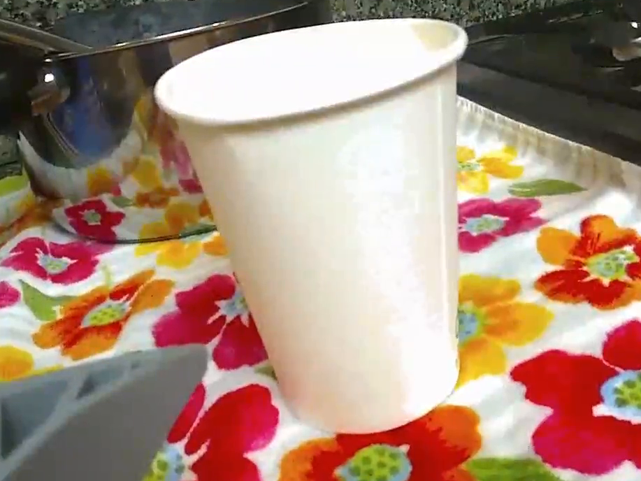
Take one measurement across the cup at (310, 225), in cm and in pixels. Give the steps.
True span ~ 12.5 cm
Opposite edges: (310, 27), (310, 424)
Apparent span = 424 - 27 = 397 px
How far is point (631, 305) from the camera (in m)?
0.24
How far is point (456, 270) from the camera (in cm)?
19.8
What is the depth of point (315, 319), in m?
0.18
